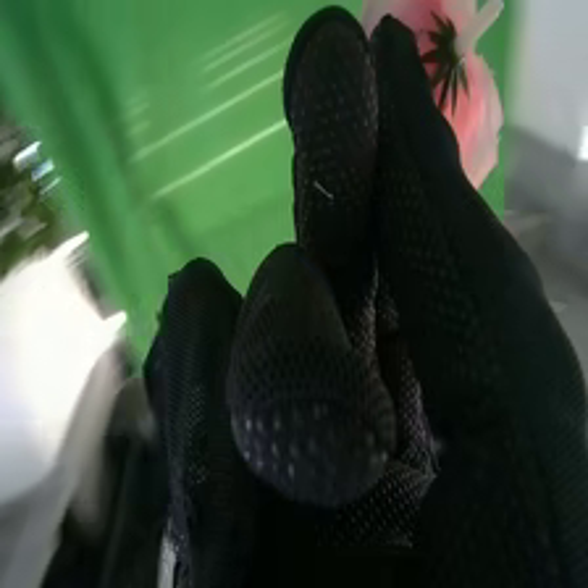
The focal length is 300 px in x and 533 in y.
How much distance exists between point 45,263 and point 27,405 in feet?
2.357

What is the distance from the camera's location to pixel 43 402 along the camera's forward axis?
96.83 inches

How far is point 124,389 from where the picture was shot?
3.241m

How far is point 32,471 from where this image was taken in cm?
244.2

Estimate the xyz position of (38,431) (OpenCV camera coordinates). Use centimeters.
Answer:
(-209.8, 64.0, 238.3)

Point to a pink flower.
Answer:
[460,80]

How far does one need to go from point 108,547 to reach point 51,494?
0.532m

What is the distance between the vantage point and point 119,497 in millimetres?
2980

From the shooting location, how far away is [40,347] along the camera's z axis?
8.207 ft

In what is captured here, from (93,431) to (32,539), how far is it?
2.097 feet

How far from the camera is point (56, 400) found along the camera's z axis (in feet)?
8.406

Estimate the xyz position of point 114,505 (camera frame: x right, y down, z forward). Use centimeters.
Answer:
(-181.5, 119.6, 292.3)

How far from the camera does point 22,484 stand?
245.2 centimetres

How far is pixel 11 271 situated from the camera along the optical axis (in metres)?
2.351

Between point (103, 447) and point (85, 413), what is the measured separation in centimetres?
27.1
